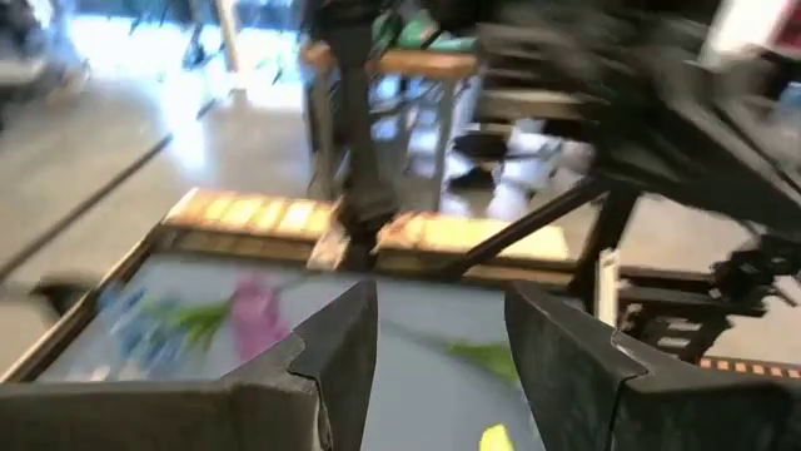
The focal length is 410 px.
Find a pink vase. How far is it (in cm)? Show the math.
Position in the image: (259, 327)
Endpoints: (233, 324), (279, 306)
Apparent span = sqrt((279 - 233)^2 + (324 - 306)^2) = 49 px
Actual span ≈ 6.0 cm
Distance from the camera = focal length * actual span / apparent span = 410 * 6.0 / 49 = 50.2 cm
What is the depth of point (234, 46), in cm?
346.1
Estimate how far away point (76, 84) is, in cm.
346.7
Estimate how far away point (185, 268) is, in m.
0.67
